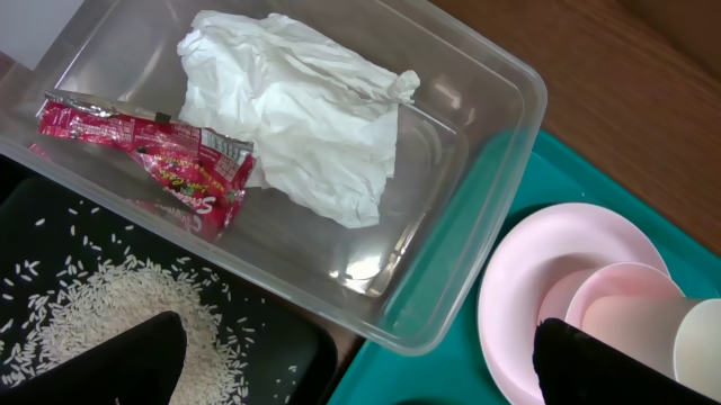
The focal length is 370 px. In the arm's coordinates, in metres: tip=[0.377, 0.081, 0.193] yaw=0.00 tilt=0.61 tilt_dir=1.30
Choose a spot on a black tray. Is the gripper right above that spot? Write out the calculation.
Black tray: pixel (282, 349)
Going straight down, the gripper lands at: (313, 279)
Error right in the image ~ -0.023 m
Error up in the image ~ -0.053 m
Image right, in the arm's axes = (cos(yaw), sin(yaw)) = (cos(0.00), sin(0.00)) = (1.000, 0.000)
Image up, in the arm's axes = (-sin(yaw), cos(yaw)) = (0.000, 1.000)
Move = error right * image right + error up * image up = -0.023 * (1.000, 0.000) + (-0.053) * (0.000, 1.000) = (-0.023, -0.053) m
New position = tip + move = (0.377, 0.081) + (-0.023, -0.053) = (0.354, 0.028) m
Distance to move = sqrt((-0.023)**2 + (-0.053)**2) = 0.058 m
Lined up (within 0.02 m)? 0.058 >= 0.02, so no
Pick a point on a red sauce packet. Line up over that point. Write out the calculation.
Red sauce packet: pixel (158, 158)
Going straight down, the gripper lands at: (313, 279)
Error right in the image ~ -0.113 m
Error up in the image ~ 0.086 m
Image right, in the arm's axes = (cos(yaw), sin(yaw)) = (cos(0.00), sin(0.00)) = (1.000, 0.000)
Image up, in the arm's axes = (-sin(yaw), cos(yaw)) = (0.000, 1.000)
Move = error right * image right + error up * image up = -0.113 * (1.000, 0.000) + 0.086 * (0.000, 1.000) = (-0.113, 0.086) m
New position = tip + move = (0.377, 0.081) + (-0.113, 0.086) = (0.264, 0.167) m
Distance to move = sqrt((-0.113)**2 + 0.086**2) = 0.142 m
Already lined up (within 0.02 m)? 0.142 >= 0.02, so no
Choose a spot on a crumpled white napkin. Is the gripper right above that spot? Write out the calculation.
Crumpled white napkin: pixel (300, 113)
Going straight down, the gripper lands at: (313, 279)
Error right in the image ~ -0.015 m
Error up in the image ~ 0.124 m
Image right, in the arm's axes = (cos(yaw), sin(yaw)) = (cos(0.00), sin(0.00)) = (1.000, 0.000)
Image up, in the arm's axes = (-sin(yaw), cos(yaw)) = (0.000, 1.000)
Move = error right * image right + error up * image up = -0.015 * (1.000, 0.000) + 0.124 * (0.000, 1.000) = (-0.015, 0.124) m
New position = tip + move = (0.377, 0.081) + (-0.015, 0.124) = (0.362, 0.205) m
Distance to move = sqrt((-0.015)**2 + 0.124**2) = 0.125 m
Lined up (within 0.02 m)? 0.125 >= 0.02, so no
